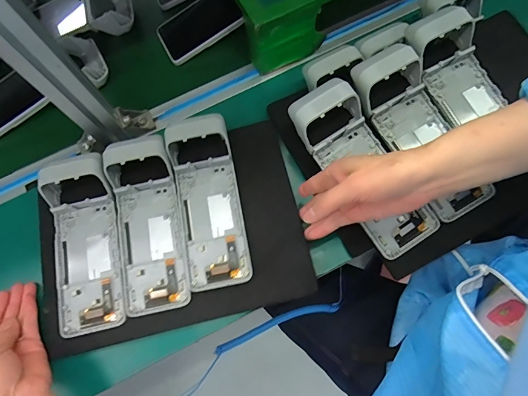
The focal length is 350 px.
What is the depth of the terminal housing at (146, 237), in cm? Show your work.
Edges: (133, 139), (161, 311)
Real span ≈ 22.5 cm
Span in pixels = sqrt((161 - 133)^2 + (311 - 139)^2) = 174 px
Depth = focal length * real span / span in pixels = 350 * 22.5 / 174 = 45.3 cm
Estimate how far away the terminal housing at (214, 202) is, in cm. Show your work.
Edges: (194, 117), (224, 287)
Real span ≈ 22.6 cm
Span in pixels = sqrt((224 - 194)^2 + (287 - 117)^2) = 173 px
Depth = focal length * real span / span in pixels = 350 * 22.6 / 173 = 45.7 cm
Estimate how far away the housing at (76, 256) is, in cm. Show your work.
Edges: (69, 158), (95, 332)
Real span ≈ 22.4 cm
Span in pixels = sqrt((95 - 69)^2 + (332 - 158)^2) = 176 px
Depth = focal length * real span / span in pixels = 350 * 22.4 / 176 = 44.5 cm
